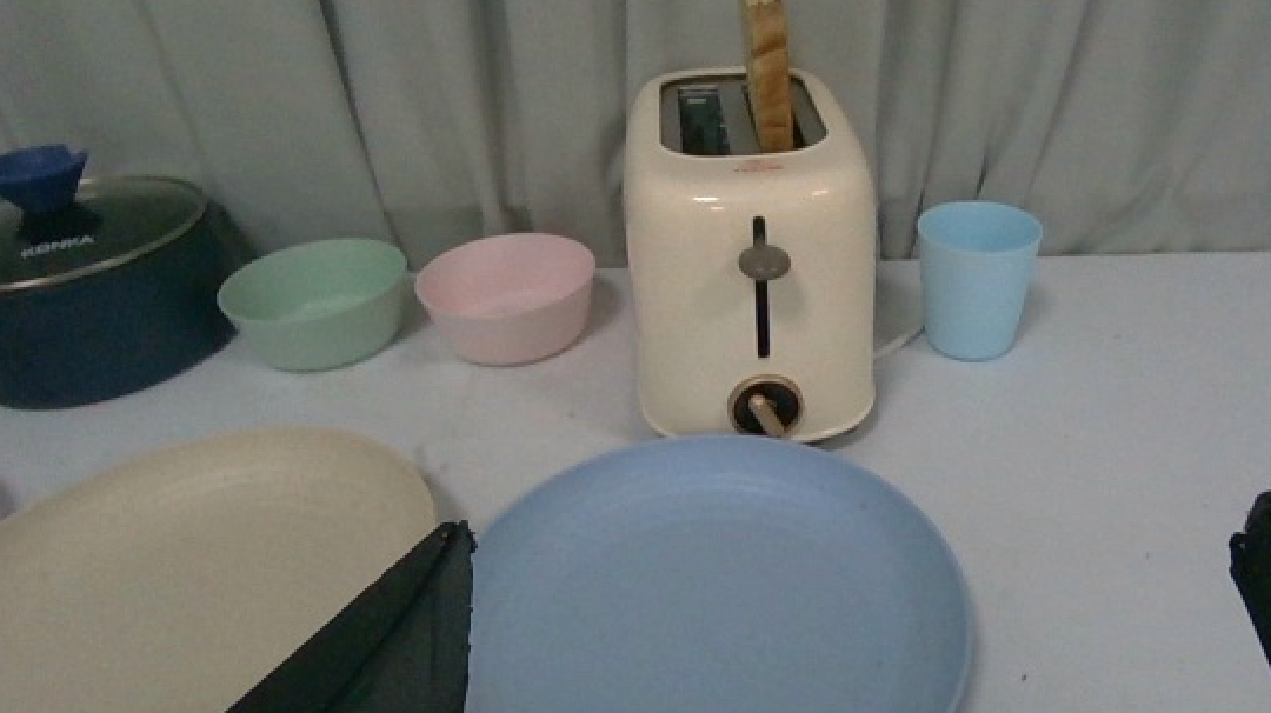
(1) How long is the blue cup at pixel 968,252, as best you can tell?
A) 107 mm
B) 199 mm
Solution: A
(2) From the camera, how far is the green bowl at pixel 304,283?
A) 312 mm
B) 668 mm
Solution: B
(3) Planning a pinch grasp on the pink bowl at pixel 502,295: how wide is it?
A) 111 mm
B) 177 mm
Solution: A
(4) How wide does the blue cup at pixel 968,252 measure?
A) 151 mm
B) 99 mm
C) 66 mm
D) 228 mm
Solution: C
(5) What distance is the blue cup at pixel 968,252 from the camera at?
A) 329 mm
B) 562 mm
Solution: B
